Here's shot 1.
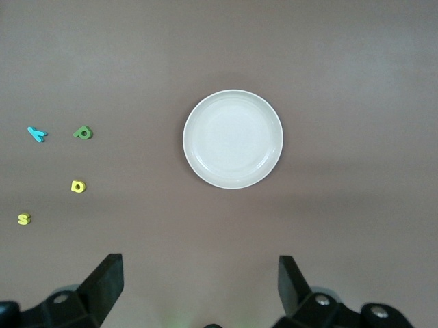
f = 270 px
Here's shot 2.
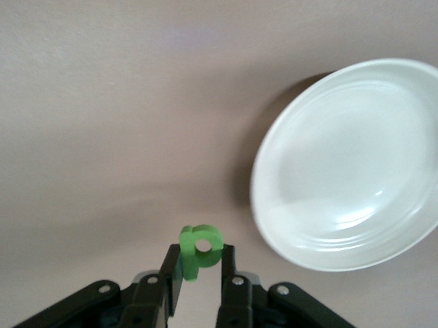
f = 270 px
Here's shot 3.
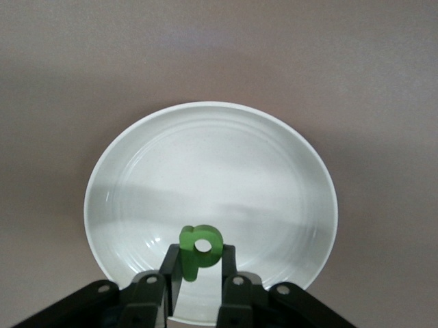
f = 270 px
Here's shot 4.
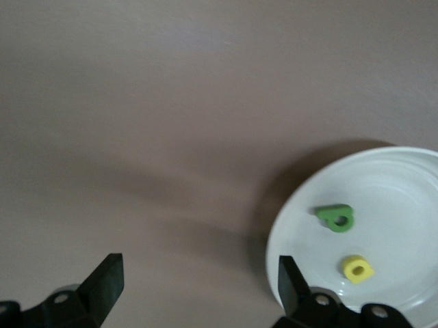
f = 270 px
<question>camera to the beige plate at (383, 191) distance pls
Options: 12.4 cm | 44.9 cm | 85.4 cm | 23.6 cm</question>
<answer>23.6 cm</answer>
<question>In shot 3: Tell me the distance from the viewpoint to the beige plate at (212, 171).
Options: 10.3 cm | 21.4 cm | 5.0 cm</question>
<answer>21.4 cm</answer>
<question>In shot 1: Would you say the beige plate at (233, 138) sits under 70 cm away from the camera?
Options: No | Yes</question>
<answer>Yes</answer>
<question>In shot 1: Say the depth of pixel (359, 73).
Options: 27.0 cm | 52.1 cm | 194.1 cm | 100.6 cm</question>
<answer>52.1 cm</answer>
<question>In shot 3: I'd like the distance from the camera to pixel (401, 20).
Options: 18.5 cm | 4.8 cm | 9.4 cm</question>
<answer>18.5 cm</answer>
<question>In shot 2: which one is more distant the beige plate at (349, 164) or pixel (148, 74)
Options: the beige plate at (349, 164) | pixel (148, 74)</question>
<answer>the beige plate at (349, 164)</answer>
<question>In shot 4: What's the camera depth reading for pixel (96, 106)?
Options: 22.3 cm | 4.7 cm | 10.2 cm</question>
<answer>22.3 cm</answer>
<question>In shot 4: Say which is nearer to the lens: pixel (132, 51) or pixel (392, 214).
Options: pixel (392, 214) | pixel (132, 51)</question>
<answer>pixel (132, 51)</answer>
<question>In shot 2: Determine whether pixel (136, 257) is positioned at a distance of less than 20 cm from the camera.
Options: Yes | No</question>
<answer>No</answer>
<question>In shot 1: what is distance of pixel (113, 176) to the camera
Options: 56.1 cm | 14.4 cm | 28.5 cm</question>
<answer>56.1 cm</answer>
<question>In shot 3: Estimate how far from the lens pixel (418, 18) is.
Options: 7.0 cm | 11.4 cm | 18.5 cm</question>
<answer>18.5 cm</answer>
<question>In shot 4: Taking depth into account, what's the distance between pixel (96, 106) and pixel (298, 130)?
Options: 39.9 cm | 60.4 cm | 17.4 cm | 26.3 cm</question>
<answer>17.4 cm</answer>
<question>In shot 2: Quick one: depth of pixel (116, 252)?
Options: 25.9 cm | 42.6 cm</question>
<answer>25.9 cm</answer>
